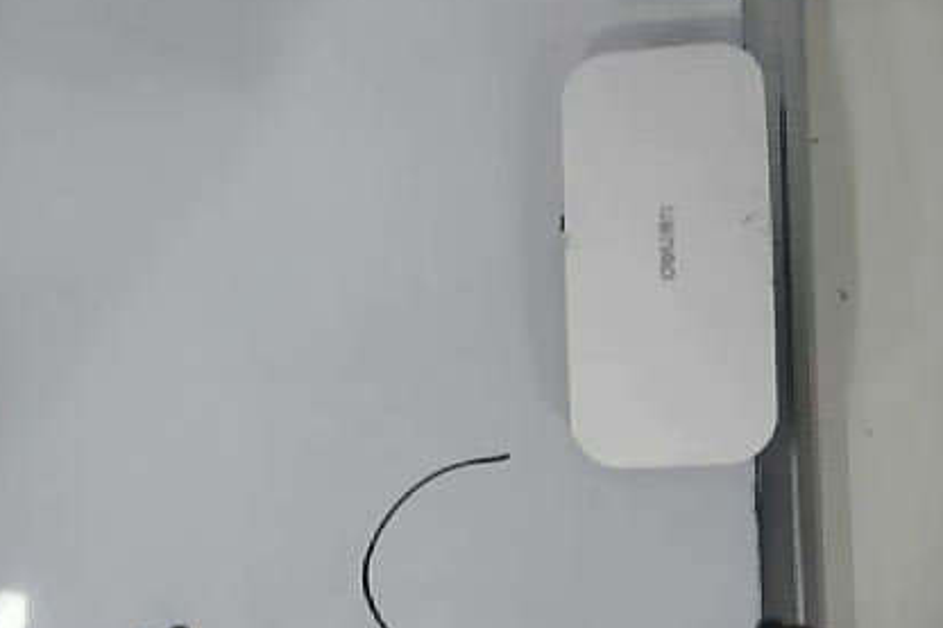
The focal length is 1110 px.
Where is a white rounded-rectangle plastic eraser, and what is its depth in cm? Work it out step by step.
Location: (667, 180)
Endpoints: (661, 47), (675, 464)
Size in pixels = √((675 − 661)² + (464 − 47)²) = 417 px
Real size ≈ 12.7 cm
Depth = focal length × real size / size in pixels = 1110 × 12.7 / 417 = 33.8 cm
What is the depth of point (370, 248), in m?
0.376
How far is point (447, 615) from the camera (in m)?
0.362
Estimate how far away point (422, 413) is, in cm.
36.8
